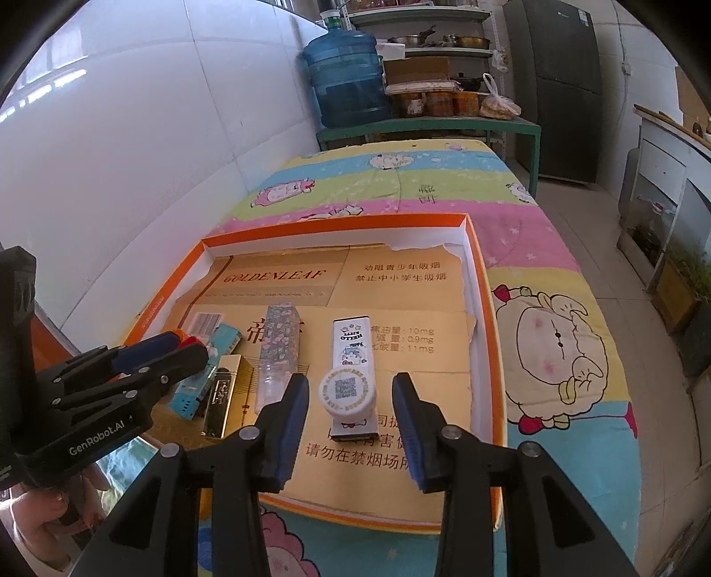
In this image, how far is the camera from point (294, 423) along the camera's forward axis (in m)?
0.093

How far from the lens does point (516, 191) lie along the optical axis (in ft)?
0.997

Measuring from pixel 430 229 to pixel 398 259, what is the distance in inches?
1.60

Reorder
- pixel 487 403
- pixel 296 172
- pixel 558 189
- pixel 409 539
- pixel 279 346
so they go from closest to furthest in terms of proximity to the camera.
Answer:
1. pixel 409 539
2. pixel 487 403
3. pixel 279 346
4. pixel 296 172
5. pixel 558 189

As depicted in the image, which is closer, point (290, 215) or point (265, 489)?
point (265, 489)

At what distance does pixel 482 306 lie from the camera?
160 mm

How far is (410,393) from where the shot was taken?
102mm

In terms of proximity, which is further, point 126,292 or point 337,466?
point 126,292

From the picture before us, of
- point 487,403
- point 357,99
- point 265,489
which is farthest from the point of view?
point 357,99

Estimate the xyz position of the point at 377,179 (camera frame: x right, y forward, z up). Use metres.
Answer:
(0.038, 0.388, 0.203)

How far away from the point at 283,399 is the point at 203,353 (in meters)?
0.092

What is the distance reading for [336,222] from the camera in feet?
0.817

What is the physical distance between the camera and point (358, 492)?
11.8 centimetres

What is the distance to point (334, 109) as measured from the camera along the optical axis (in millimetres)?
802

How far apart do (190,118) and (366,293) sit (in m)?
0.448

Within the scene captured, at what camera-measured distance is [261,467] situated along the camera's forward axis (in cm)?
6.7

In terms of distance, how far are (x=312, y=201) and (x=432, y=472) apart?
0.381 metres

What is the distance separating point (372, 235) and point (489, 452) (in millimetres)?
215

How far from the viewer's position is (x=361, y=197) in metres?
0.346

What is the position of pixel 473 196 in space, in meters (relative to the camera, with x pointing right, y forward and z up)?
(0.154, 0.305, 0.146)

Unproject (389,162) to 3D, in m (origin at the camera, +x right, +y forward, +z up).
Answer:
(0.066, 0.445, 0.270)

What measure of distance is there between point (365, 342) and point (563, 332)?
0.474 feet

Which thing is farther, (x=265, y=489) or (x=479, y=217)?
(x=479, y=217)
